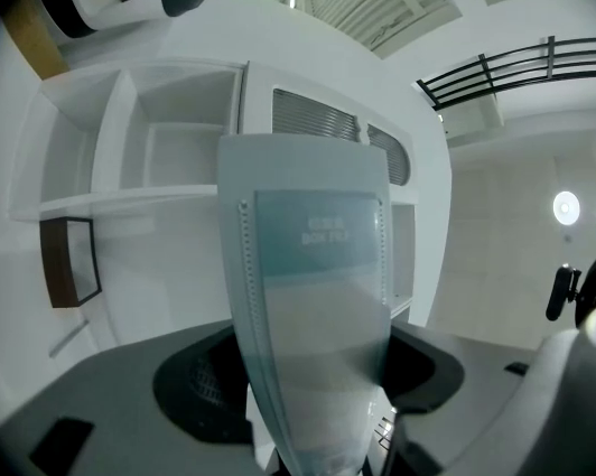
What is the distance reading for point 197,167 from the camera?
0.46m

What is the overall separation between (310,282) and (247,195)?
4.6 centimetres

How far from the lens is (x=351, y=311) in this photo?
75 millimetres

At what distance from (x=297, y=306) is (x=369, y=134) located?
0.53m

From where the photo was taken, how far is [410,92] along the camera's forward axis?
3.607 feet

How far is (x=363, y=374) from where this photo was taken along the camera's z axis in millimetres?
76

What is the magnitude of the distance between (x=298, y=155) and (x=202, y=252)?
0.49 metres

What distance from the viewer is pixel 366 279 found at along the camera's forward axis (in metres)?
0.08

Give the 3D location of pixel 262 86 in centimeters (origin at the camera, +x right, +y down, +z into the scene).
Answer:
(-7.9, -31.2, 27.9)

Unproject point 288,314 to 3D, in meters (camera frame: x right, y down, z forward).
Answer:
(-0.005, 0.034, 0.071)

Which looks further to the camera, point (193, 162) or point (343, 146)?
point (193, 162)

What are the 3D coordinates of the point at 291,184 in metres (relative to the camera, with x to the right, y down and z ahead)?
(-0.003, -0.023, 0.071)

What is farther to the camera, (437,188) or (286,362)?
(437,188)

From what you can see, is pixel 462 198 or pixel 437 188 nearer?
pixel 437 188

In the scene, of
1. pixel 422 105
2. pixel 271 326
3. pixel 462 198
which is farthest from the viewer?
pixel 462 198

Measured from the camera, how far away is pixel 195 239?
45.8 centimetres

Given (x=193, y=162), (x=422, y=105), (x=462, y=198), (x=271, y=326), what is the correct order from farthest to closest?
(x=462, y=198)
(x=422, y=105)
(x=193, y=162)
(x=271, y=326)

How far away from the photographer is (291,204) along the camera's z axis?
0.234ft

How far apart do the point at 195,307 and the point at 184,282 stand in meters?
0.08

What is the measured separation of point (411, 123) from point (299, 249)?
165.6 cm

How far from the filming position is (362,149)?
0.251ft

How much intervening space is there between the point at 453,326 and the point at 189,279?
439.8 centimetres

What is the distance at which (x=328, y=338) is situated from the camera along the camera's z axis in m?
0.07
